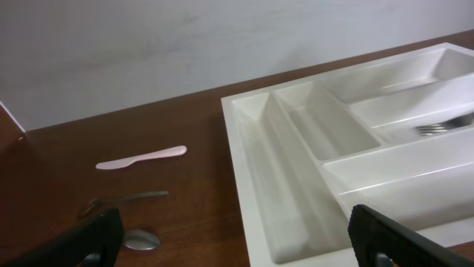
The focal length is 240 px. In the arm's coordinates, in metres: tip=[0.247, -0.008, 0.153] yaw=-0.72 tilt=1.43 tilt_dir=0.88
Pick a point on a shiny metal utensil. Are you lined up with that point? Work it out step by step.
Shiny metal utensil: pixel (96, 202)
Spot straight below the gripper: below the picture
Offset right in the picture ≈ -0.248 m
Offset up in the picture ≈ 0.175 m
Picture right, in the arm's axes = (cos(yaw), sin(yaw)) = (cos(-0.72), sin(-0.72)) = (0.752, -0.659)
Picture up, in the arm's axes = (-sin(yaw), cos(yaw)) = (0.659, 0.752)
Move = offset right × picture right + offset up × picture up = -0.248 × (0.752, -0.659) + 0.175 × (0.659, 0.752) = (-0.071, 0.295) m
Goal = tip + move = (0.247, -0.008) + (-0.071, 0.295) = (0.176, 0.287) m
Distance to move = √((-0.071)² + 0.295²) = 0.303 m
Lined up (within 0.02 m)? 0.303 ≥ 0.02, so no
